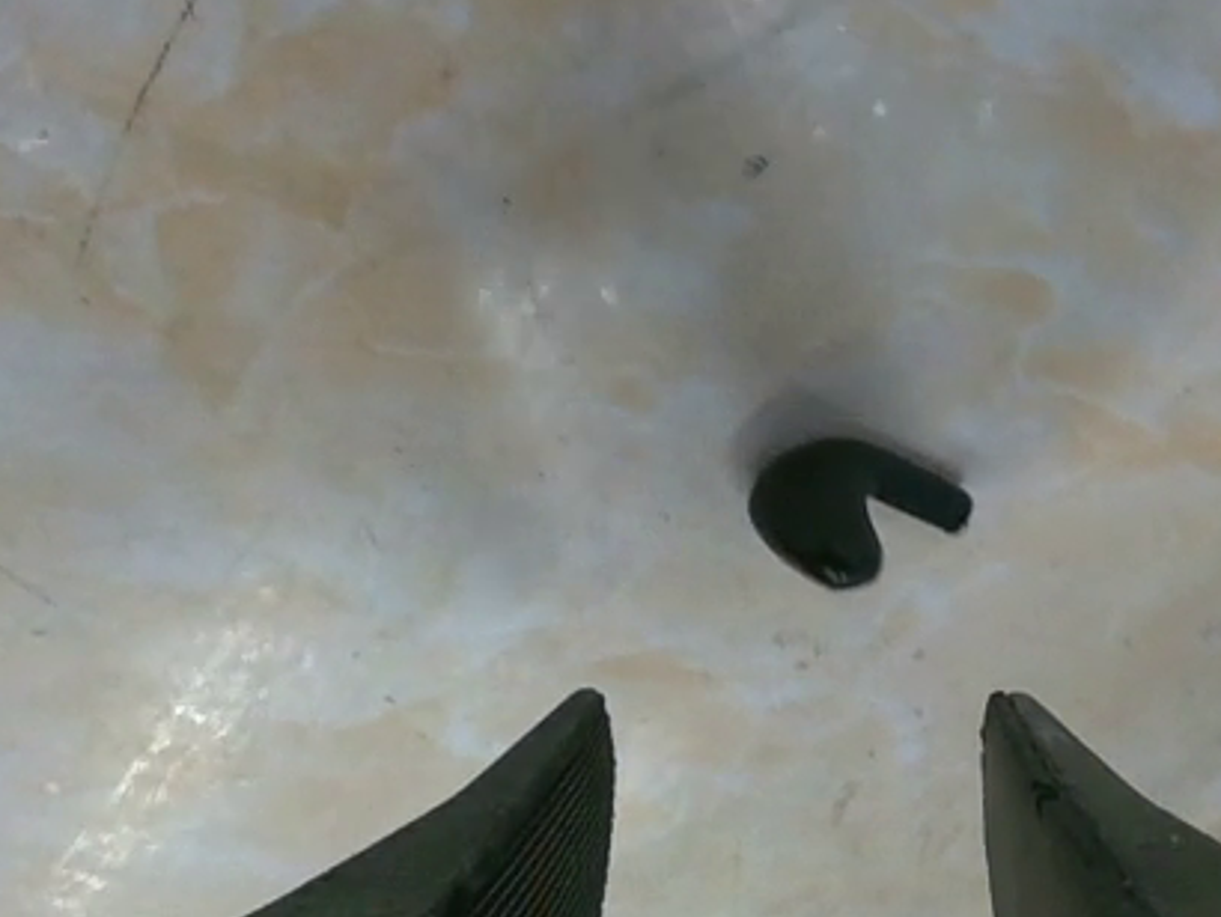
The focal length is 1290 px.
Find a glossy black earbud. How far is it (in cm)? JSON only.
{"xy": [817, 486], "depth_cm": 16.0}
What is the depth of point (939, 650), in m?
0.193
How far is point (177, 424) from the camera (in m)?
0.132
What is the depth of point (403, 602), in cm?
15.7
